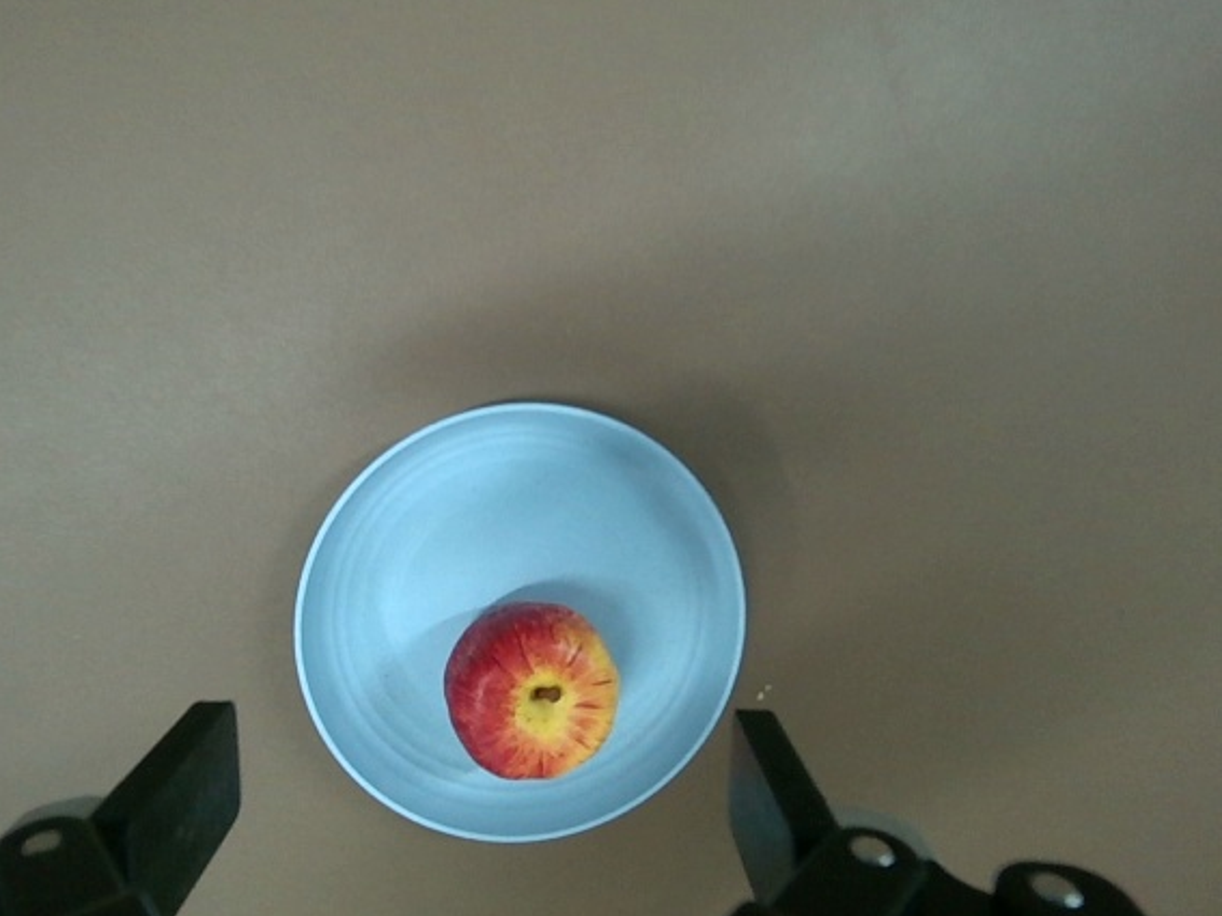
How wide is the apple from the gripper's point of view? Roughly 7 centimeters.
